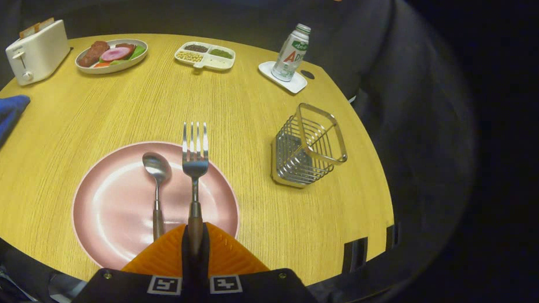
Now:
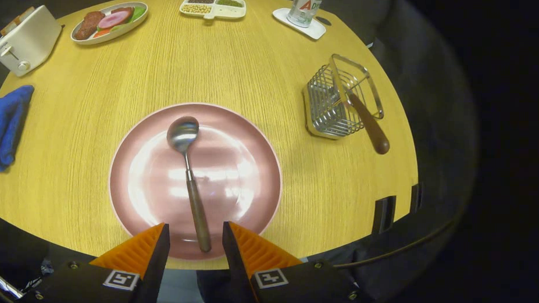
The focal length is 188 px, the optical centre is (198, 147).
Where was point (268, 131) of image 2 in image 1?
[233, 178]
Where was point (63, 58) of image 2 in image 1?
[62, 80]
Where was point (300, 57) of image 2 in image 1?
[275, 111]
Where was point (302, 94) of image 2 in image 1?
[270, 146]
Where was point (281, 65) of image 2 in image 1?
[255, 117]
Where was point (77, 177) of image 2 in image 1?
[47, 190]
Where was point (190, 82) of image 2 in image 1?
[167, 125]
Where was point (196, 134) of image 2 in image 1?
[164, 170]
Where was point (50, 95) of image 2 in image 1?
[42, 111]
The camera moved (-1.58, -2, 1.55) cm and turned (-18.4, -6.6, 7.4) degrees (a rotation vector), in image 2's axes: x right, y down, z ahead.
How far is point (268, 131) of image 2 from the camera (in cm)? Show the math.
Match in image 1: (233, 178)
Lens distortion: too large to triangulate
Depth: about 24.6 cm
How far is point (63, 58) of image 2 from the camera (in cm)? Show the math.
Match in image 1: (62, 80)
Lens distortion: too large to triangulate
Depth: about 28.8 cm
